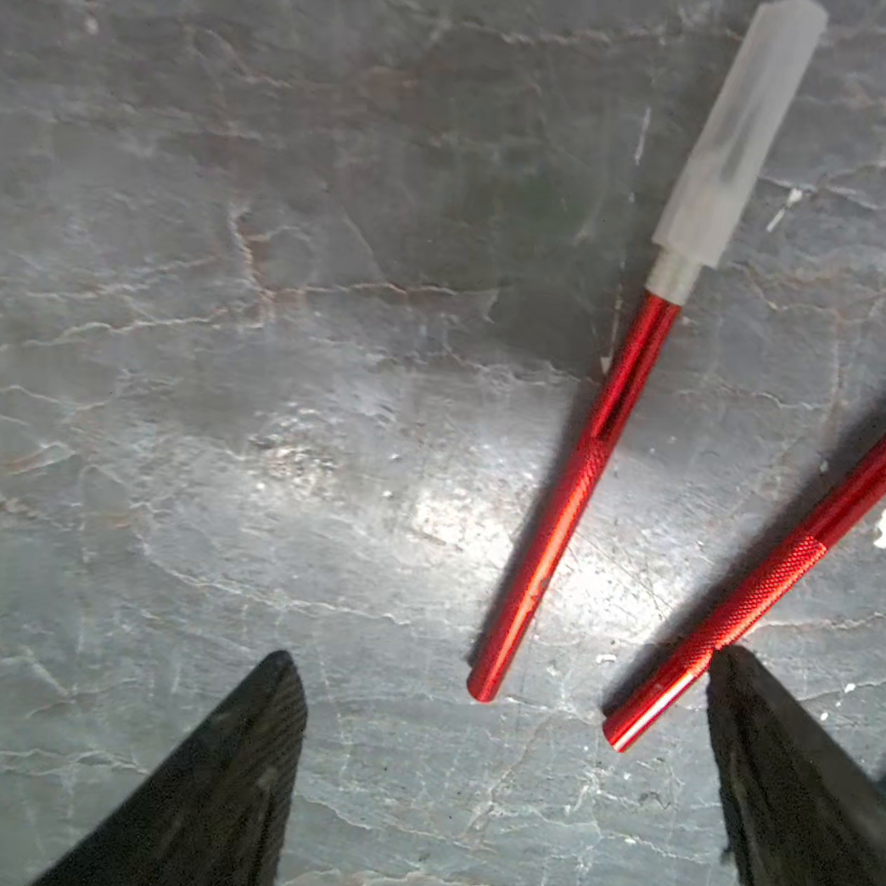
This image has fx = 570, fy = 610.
For the outermost red knife at (576,488), what's the left/right correction for the gripper in cm?
right by 1.4 centimeters
Report the depth value at the outermost red knife at (576,488).
Options: 22.2 centimeters | 42.6 centimeters | 11.6 centimeters | 6.1 centimeters
11.6 centimeters
